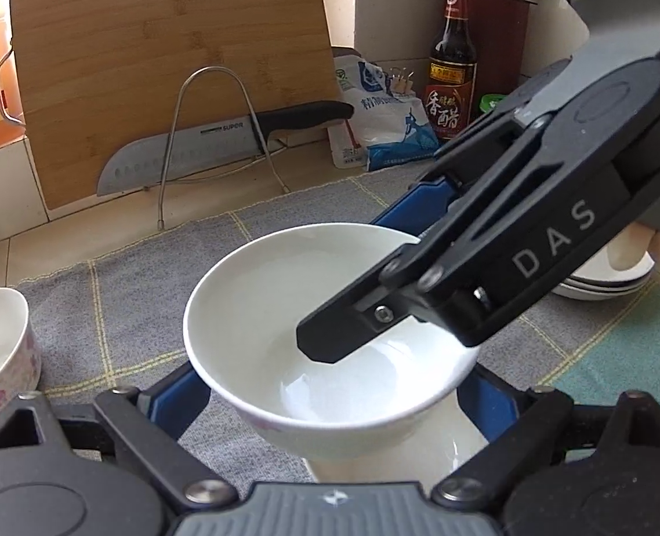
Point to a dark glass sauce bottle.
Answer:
(450,58)

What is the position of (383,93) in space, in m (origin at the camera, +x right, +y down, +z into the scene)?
(0.069, -0.225, 0.522)

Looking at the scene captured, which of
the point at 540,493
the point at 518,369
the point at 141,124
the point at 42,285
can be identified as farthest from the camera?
the point at 141,124

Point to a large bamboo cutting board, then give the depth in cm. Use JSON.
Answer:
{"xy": [166, 52], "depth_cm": 36.8}

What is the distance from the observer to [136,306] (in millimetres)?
327

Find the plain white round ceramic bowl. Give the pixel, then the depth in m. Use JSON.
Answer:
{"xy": [282, 313], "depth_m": 0.189}

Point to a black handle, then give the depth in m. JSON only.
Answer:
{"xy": [303, 116], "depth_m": 0.455}

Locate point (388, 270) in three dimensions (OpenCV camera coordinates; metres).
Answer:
(0.014, 0.001, 0.107)

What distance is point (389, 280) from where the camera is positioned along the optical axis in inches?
4.03

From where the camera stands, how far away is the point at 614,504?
4.5 cm

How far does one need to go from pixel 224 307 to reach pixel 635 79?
161 millimetres

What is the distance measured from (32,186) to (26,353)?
26.4 cm

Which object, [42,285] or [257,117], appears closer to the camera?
[42,285]

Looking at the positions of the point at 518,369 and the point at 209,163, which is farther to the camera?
the point at 209,163

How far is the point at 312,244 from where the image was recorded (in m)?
0.198

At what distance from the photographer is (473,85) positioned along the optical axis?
0.522 metres

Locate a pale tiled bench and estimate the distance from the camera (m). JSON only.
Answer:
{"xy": [68, 243], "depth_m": 0.396}

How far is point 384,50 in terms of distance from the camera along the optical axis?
56.0cm

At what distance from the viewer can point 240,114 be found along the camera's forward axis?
16.69 inches

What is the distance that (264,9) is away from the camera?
0.412 metres

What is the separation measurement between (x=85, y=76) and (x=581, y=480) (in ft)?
1.448

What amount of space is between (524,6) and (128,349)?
639 mm
